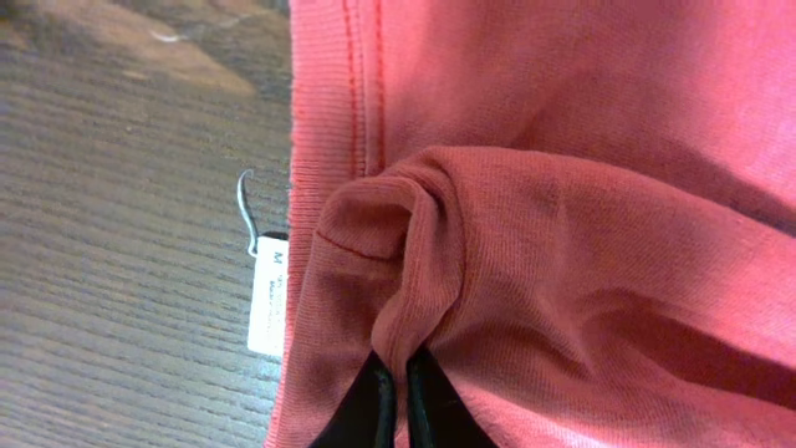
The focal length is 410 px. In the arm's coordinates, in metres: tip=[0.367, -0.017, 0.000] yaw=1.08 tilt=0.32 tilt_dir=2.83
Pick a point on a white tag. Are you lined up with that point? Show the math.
White tag: at (269, 291)
Where the gripper would land: (399, 349)
Offset right in the picture ≈ -0.034 m
Offset up in the picture ≈ 0.015 m
Picture right, in the arm's axes = (cos(yaw), sin(yaw)) = (cos(1.08), sin(1.08)) = (0.471, 0.882)
Picture up, in the arm's axes = (-sin(yaw), cos(yaw)) = (-0.882, 0.471)
Move = offset right × picture right + offset up × picture up = -0.034 × (0.471, 0.882) + 0.015 × (-0.882, 0.471) = (-0.029, -0.023) m
Target = tip + move = (0.367, -0.017) + (-0.029, -0.023) = (0.338, -0.040) m
Length of the move = √((-0.029)² + (-0.023)²) = 0.037 m
Lined up (within 0.02 m)? 0.037 ≥ 0.02, so no
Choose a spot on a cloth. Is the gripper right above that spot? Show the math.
Cloth: at (542, 194)
Where the gripper would land: (399, 349)
Offset right in the picture ≈ 0.032 m
Offset up in the picture ≈ 0.041 m
Picture right, in the arm's axes = (cos(yaw), sin(yaw)) = (cos(1.08), sin(1.08)) = (0.471, 0.882)
Picture up, in the arm's axes = (-sin(yaw), cos(yaw)) = (-0.882, 0.471)
Move = offset right × picture right + offset up × picture up = 0.032 × (0.471, 0.882) + 0.041 × (-0.882, 0.471) = (-0.021, 0.048) m
Target = tip + move = (0.367, -0.017) + (-0.021, 0.048) = (0.346, 0.031) m
Length of the move = √((-0.021)² + 0.048²) = 0.052 m
Lined up (within 0.02 m)? 0.052 ≥ 0.02, so no
